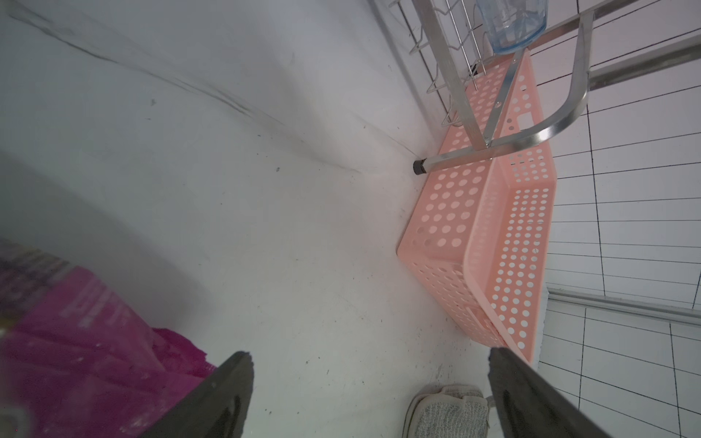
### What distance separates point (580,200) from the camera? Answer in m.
Approximately 0.544 m.

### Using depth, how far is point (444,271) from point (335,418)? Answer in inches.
Approximately 6.0 in.

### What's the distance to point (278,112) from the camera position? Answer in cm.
17.2 cm.

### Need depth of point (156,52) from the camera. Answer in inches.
Approximately 4.9 in.

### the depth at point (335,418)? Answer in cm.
Roughly 20.9 cm.

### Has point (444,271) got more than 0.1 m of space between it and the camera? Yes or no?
yes

